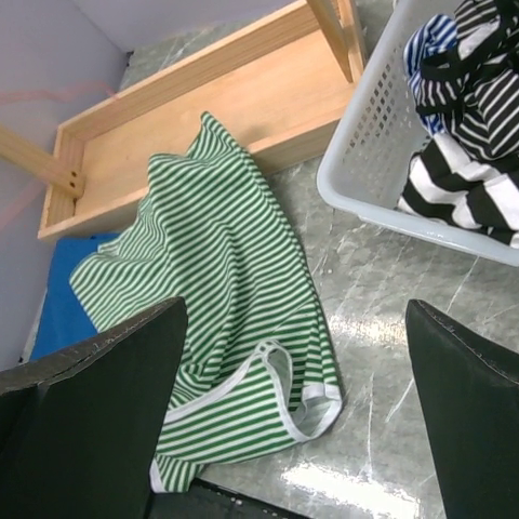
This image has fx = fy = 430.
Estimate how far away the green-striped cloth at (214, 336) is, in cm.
52.8
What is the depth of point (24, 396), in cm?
6.8
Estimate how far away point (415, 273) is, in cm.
45.4
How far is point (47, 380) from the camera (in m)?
0.078
